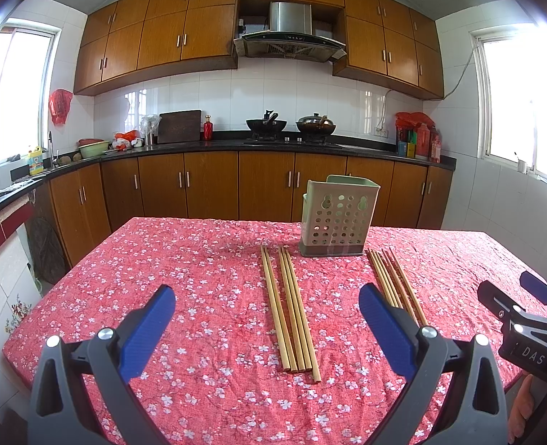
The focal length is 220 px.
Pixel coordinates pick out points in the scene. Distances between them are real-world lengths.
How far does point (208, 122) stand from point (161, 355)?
192.3 centimetres

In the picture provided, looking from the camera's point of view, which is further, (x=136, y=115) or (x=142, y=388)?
(x=136, y=115)

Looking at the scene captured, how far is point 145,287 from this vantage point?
29.1cm

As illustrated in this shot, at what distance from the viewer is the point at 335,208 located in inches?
14.72

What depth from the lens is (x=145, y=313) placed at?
7.8 cm

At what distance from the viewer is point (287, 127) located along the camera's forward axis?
1889 mm

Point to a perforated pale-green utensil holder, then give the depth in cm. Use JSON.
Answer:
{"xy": [337, 220], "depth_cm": 38.8}

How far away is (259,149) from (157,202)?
0.848 m

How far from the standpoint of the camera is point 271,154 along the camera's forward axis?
1.435 m

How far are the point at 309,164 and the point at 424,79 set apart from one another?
1523mm

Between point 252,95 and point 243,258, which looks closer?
point 243,258

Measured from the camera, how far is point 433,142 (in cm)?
155.9

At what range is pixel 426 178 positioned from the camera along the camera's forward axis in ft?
5.086

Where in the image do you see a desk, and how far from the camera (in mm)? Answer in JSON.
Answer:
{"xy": [196, 278], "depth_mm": 329}

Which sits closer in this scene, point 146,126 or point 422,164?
point 422,164

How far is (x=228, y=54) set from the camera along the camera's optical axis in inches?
50.98

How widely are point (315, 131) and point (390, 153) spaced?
2.368 feet

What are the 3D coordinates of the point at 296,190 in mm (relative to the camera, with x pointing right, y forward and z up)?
(161, 1545, 227)

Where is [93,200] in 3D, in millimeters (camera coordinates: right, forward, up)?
(-1377, 1281, 174)
